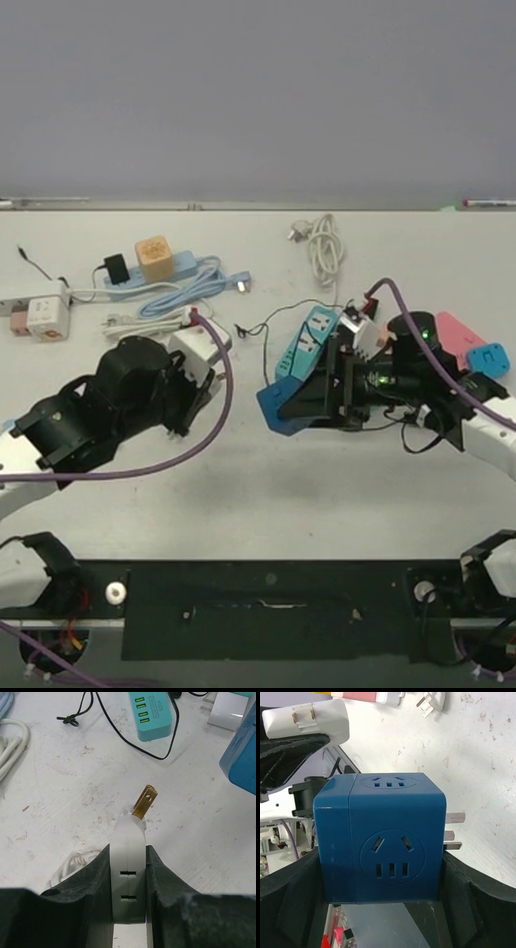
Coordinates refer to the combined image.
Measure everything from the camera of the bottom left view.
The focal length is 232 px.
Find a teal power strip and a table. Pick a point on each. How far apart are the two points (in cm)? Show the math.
Teal power strip: pixel (149, 713), depth ≈ 31.0 cm
Table: pixel (75, 777), depth ≈ 33.8 cm
Difference in the image plane ≈ 13.5 cm
Depth difference = 33.8 - 31.0 = 2.8 cm
Total distance = √(difference in the image plane² + depth difference²) = √(13.5² + 2.8²) = 13.8 cm
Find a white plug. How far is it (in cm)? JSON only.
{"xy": [128, 832], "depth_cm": 10.7}
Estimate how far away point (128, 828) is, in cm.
10.8
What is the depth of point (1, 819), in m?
0.338
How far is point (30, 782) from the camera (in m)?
0.342
